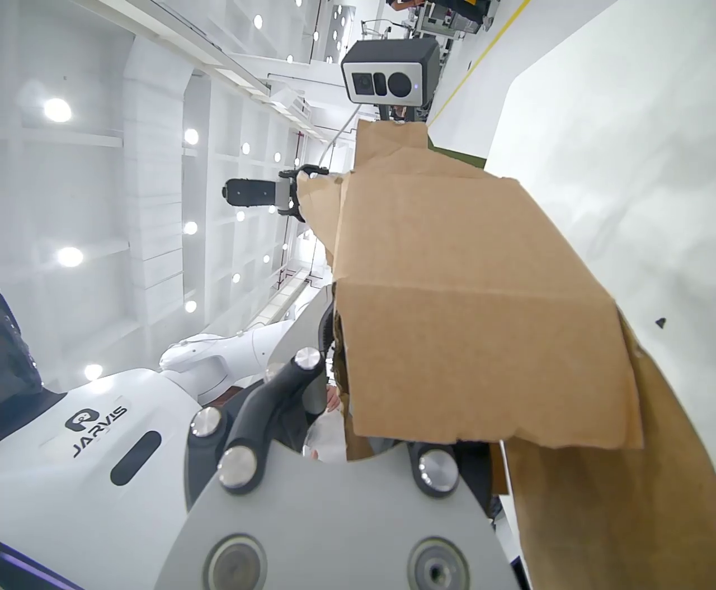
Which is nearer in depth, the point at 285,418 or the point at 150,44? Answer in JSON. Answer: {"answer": "point at 285,418"}
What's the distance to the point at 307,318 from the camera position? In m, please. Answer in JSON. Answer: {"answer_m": 0.10}
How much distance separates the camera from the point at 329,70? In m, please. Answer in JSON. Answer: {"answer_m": 3.69}
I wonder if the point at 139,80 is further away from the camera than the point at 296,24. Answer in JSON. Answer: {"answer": false}
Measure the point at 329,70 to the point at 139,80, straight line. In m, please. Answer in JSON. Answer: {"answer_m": 2.45}
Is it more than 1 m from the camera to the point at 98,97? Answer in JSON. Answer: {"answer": true}
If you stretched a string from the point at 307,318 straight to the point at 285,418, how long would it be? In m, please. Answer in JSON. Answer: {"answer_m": 0.04}
